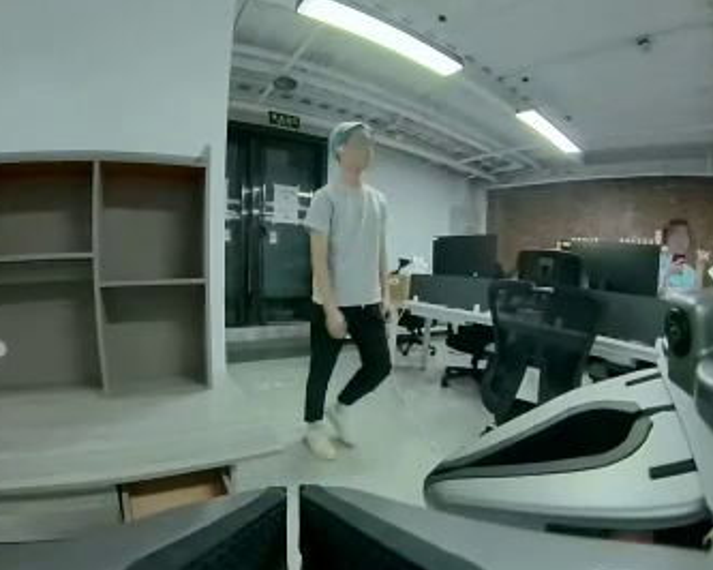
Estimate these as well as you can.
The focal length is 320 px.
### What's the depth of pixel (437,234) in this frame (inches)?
199.8

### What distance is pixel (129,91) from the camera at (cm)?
66.0

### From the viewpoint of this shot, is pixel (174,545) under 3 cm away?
Nope.

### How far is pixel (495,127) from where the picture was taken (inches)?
152.3

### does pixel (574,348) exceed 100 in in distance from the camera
Nope.

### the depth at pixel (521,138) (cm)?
408.0

